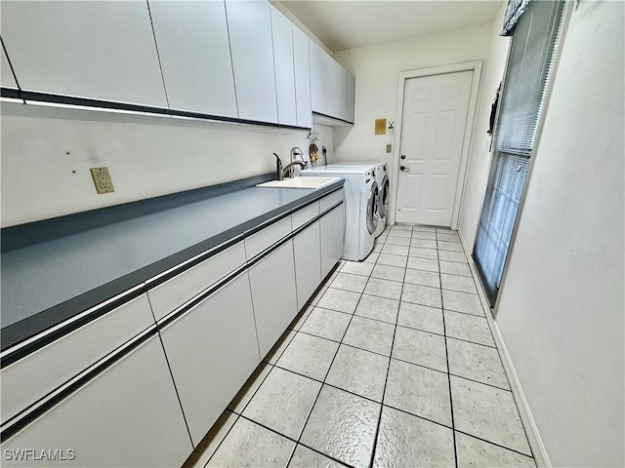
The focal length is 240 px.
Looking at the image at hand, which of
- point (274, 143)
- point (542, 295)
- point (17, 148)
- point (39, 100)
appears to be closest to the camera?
point (39, 100)

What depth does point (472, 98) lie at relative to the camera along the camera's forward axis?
9.93 ft

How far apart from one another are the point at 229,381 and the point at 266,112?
5.22 ft

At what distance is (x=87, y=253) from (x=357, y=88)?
3.67 metres

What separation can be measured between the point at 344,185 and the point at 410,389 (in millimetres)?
1759

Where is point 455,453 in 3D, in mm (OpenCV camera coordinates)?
(598, 920, 1018)

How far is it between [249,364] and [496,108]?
2859mm

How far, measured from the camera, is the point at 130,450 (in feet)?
2.37

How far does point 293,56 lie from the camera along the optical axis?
1.92 metres

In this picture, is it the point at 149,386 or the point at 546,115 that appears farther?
the point at 546,115

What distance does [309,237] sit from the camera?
179 cm

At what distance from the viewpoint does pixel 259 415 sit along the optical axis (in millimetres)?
1191

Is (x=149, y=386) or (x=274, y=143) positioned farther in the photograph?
(x=274, y=143)

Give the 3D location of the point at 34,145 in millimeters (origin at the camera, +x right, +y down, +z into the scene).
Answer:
(-1039, -331, 911)

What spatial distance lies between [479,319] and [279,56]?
7.86 feet

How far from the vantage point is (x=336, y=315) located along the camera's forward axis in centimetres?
187

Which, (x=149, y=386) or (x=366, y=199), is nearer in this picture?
(x=149, y=386)

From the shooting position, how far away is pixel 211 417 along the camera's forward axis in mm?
1036

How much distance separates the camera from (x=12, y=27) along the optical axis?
661mm

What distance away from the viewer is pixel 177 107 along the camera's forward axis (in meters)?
1.09

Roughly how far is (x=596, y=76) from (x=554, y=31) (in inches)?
22.7

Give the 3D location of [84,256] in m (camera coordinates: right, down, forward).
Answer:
(-0.74, 0.07, 0.79)

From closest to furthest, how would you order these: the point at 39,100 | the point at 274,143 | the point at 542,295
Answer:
the point at 39,100 < the point at 542,295 < the point at 274,143
